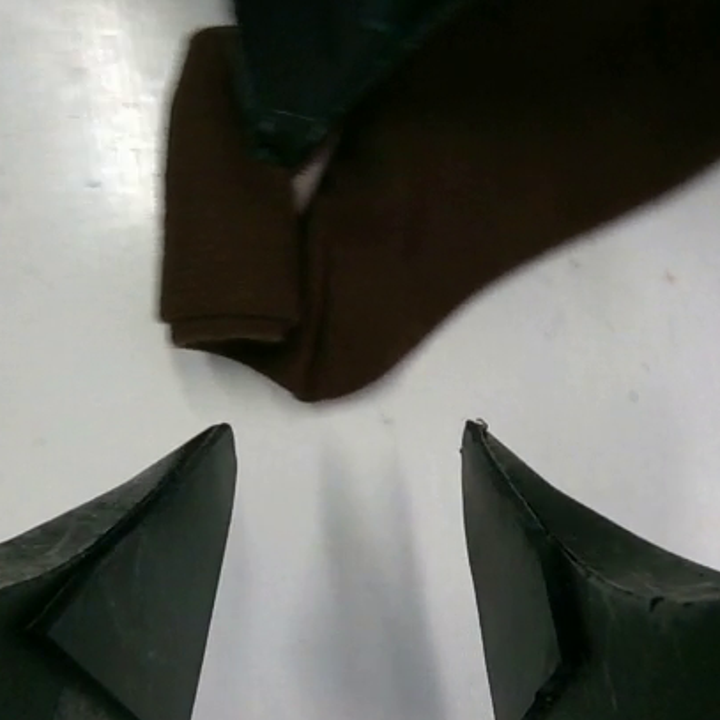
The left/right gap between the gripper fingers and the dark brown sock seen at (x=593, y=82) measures 0.074m right.
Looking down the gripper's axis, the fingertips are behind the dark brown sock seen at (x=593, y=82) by 0.122m.
